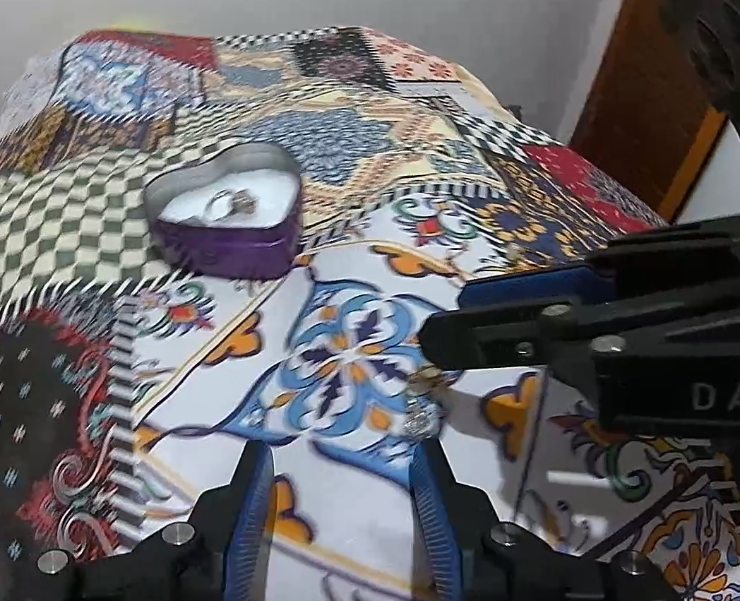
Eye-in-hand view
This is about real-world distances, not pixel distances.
The distance separating pixel (377, 126) and pixel (143, 153) is roughly 206 mm.
The depth of pixel (438, 192) is 257 mm.
Pixel (143, 153) and pixel (19, 420) differ in depth, and the closer of them is pixel (19, 420).
